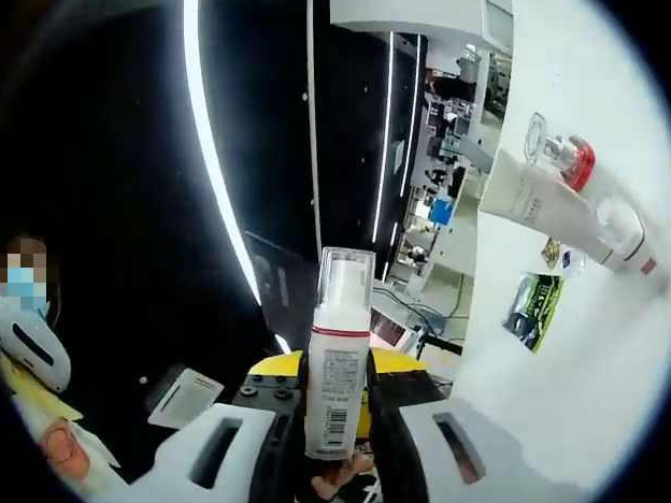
Which is nearer in depth, the point at 500,356 or the point at 241,293? Answer: the point at 500,356
Range to the point at 239,254 in m? Answer: 2.09 metres
The point at 353,290 vs the point at 243,123: is the first one farther from the camera? Answer: nope
Which would the camera see as farther away: the point at 214,377 or the point at 390,379? Answer: the point at 214,377
Estimate how far the point at 353,290 lies from the point at 500,356 in the physical scene. In m, please. Answer: 0.41 metres
